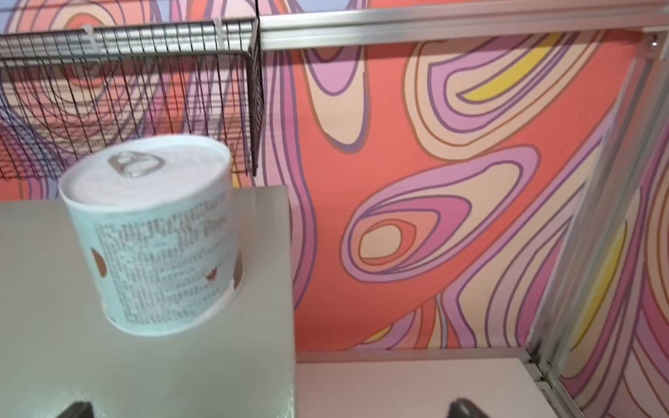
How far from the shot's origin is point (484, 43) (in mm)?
440

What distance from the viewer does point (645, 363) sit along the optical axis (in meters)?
0.497

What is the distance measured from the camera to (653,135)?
472 mm

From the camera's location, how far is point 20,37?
33.3 cm

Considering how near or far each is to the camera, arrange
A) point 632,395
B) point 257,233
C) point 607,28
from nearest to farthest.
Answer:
point 257,233 → point 607,28 → point 632,395

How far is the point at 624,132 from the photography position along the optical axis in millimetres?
480

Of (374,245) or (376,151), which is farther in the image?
(374,245)

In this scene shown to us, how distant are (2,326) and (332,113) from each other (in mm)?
377

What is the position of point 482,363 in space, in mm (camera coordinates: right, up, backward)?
(214, -219, -598)

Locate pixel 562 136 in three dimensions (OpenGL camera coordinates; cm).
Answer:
(26.8, 8.2, -50.0)

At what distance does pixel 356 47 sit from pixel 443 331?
1.429 ft

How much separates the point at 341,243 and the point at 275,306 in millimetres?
364

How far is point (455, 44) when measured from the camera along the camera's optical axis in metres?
0.438

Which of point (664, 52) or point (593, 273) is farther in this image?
point (593, 273)

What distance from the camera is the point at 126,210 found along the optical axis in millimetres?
124

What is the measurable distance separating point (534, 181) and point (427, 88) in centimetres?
18.9

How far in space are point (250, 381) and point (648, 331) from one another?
1.729ft

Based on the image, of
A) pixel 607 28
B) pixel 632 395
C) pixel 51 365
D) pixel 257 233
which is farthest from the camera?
pixel 632 395

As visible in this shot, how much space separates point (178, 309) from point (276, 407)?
5.7cm

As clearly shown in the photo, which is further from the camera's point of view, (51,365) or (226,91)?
(226,91)

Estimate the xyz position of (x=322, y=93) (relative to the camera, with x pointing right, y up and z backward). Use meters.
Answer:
(-0.019, 0.129, -0.442)

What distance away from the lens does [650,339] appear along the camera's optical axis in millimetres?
488

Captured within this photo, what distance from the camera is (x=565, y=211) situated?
0.548 m
